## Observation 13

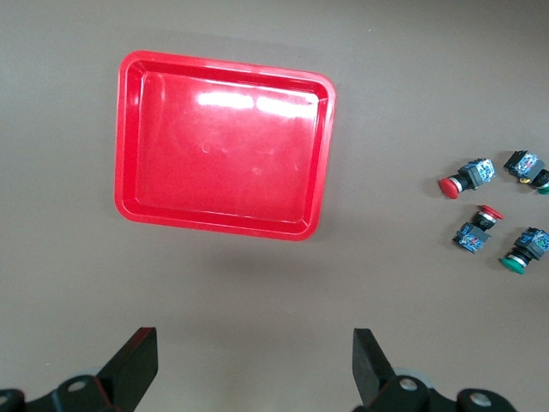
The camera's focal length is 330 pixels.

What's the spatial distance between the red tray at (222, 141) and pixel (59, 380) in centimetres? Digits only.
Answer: 55
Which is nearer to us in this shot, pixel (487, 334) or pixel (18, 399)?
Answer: pixel (18, 399)
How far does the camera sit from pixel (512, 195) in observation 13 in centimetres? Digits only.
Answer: 57
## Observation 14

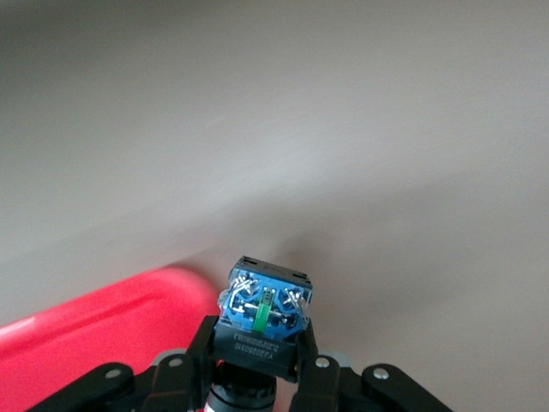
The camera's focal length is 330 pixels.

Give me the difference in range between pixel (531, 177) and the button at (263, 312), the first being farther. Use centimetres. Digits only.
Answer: 10
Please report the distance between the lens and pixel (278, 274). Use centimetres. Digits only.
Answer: 14
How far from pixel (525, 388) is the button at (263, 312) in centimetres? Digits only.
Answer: 23
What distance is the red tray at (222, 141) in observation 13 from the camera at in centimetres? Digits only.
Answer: 54
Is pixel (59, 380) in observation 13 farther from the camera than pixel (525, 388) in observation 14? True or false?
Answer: True.
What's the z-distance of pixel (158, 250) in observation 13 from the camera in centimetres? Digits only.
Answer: 58
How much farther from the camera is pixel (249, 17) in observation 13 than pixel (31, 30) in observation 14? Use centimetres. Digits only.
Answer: 27
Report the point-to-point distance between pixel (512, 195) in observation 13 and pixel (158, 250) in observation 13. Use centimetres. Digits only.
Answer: 62
